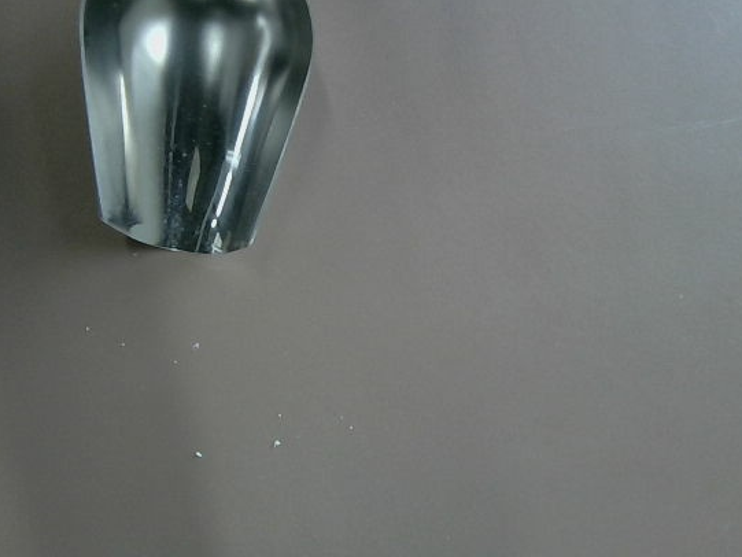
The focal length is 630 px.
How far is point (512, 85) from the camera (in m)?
0.314
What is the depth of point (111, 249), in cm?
30.8
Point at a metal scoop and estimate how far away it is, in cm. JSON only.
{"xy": [196, 18], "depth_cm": 27.5}
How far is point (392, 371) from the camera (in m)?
0.322
